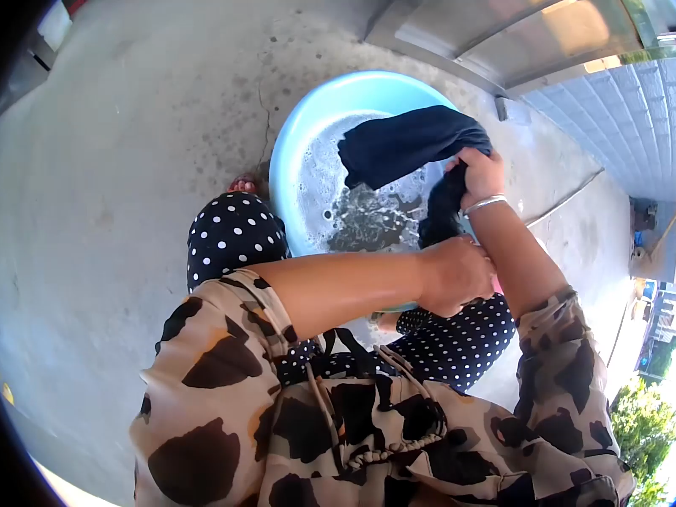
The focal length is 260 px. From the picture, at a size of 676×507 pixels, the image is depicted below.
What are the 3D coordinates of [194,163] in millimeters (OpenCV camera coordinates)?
(-370, -222, 560)

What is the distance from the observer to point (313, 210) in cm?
62.4

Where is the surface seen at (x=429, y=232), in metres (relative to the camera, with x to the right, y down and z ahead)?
(0.123, -0.029, 0.336)

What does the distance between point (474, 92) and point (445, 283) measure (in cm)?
97.9

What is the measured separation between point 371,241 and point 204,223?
19.73 inches

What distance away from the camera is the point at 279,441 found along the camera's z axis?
0.126 m

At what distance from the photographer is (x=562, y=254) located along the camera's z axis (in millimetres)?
1076

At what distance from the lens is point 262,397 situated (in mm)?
151

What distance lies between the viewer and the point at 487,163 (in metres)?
0.254

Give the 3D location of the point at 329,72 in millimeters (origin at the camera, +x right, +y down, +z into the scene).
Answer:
(-43, -542, 646)

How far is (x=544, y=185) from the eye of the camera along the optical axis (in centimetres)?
96.6

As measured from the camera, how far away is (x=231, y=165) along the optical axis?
23.51 inches

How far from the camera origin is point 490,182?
0.254 m

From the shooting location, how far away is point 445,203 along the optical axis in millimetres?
316

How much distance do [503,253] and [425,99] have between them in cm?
47.3
